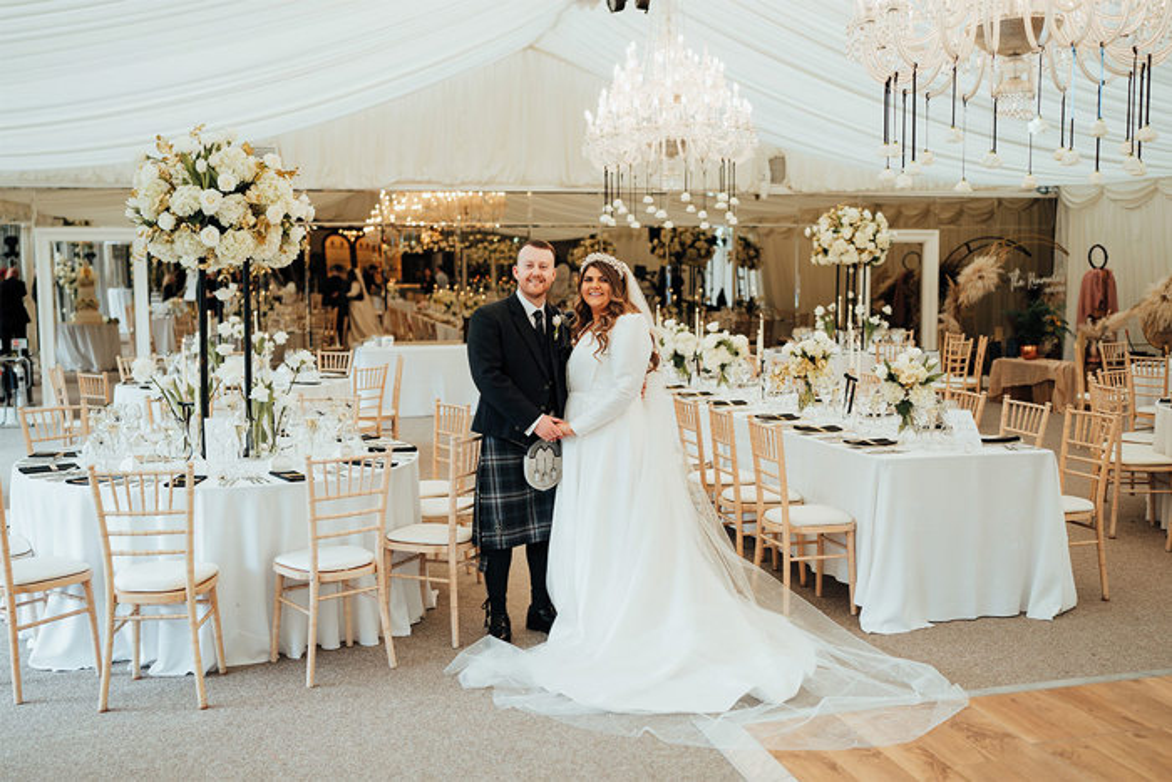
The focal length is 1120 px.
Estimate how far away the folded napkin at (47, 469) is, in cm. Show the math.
Edges: (17, 469), (76, 466)
Actual size: about 29.0 cm
Apparent size = sqrt((76 - 17)^2 + (469 - 466)^2) = 59 px
Distance = focal length * actual size / apparent size = 1120 * 29.0 / 59 = 550.5 cm
